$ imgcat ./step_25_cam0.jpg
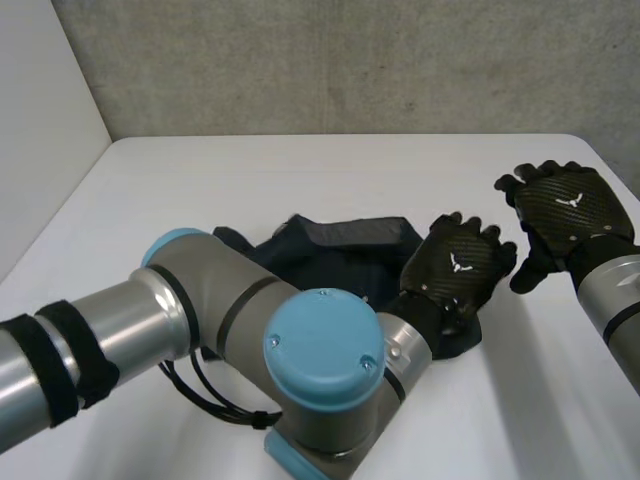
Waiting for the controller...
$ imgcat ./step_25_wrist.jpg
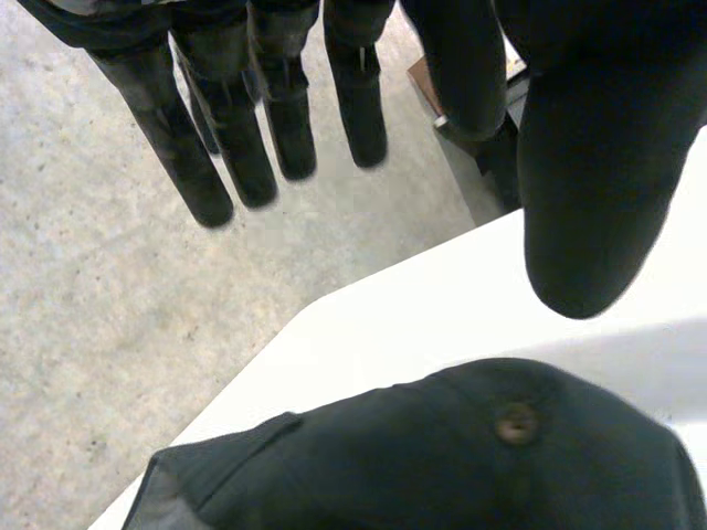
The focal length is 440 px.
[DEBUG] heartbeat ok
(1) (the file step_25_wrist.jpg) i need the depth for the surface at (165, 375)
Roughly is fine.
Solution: About 67 centimeters
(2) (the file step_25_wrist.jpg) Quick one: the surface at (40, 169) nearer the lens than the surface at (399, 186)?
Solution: Yes
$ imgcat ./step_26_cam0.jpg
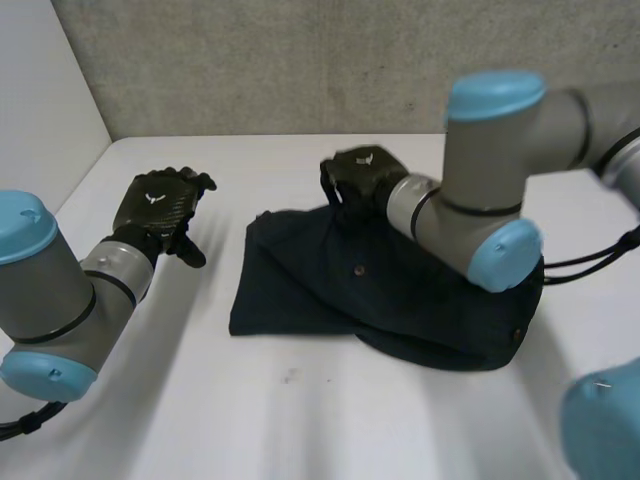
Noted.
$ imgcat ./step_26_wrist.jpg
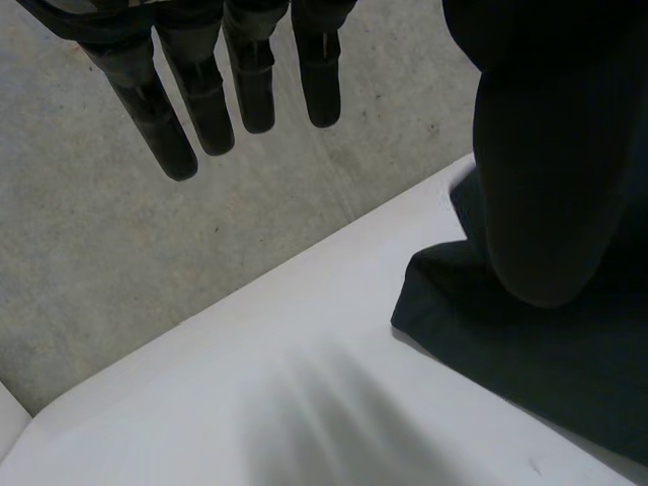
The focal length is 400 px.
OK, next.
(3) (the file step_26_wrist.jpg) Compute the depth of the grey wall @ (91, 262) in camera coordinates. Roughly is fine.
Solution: About 57 centimeters
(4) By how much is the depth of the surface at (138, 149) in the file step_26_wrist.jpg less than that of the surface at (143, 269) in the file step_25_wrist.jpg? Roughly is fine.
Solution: 13 centimeters
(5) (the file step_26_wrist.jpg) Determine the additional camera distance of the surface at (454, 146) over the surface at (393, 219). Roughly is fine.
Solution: About 12 centimeters
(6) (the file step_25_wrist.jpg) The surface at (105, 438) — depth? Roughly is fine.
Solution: About 59 centimeters
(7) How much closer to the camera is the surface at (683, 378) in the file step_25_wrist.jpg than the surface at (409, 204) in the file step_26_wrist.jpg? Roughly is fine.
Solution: 42 centimeters
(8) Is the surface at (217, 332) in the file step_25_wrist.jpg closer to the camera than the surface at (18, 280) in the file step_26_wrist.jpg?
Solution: No
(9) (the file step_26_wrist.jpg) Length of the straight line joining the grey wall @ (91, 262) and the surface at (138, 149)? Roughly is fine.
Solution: About 18 centimeters
